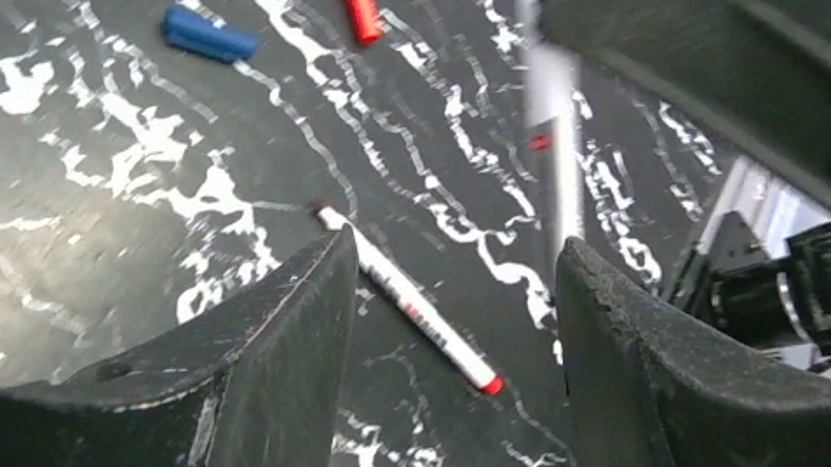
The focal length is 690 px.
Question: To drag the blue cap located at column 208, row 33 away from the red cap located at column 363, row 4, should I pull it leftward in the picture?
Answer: Yes

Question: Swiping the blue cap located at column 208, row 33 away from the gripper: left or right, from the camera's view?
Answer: Left

